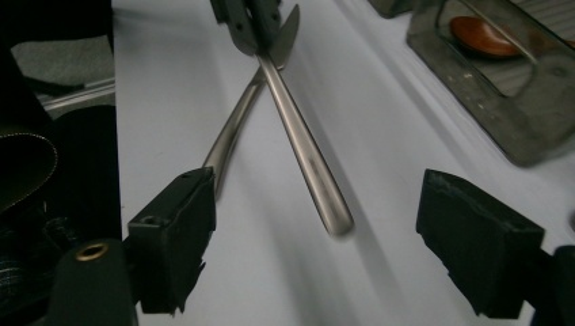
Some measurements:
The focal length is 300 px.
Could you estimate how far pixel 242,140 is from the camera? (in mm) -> 225 mm
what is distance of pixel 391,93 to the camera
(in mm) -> 235 mm
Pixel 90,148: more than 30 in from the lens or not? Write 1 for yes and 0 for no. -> 0
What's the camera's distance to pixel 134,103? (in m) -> 0.257 m
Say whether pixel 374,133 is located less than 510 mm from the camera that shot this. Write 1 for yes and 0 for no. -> 1
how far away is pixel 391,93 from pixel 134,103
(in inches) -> 8.6 in
